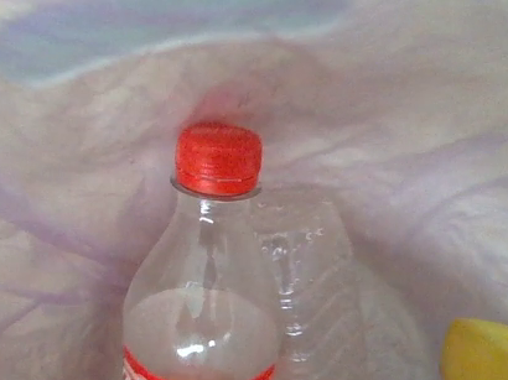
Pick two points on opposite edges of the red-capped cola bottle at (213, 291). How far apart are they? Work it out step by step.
Real size ≈ 5.7 cm
Edge pixels: (129, 291), (276, 291)
Size in pixels = 276 - 129 = 147 px
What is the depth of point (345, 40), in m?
0.128
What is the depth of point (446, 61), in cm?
12.2
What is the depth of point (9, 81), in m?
0.128
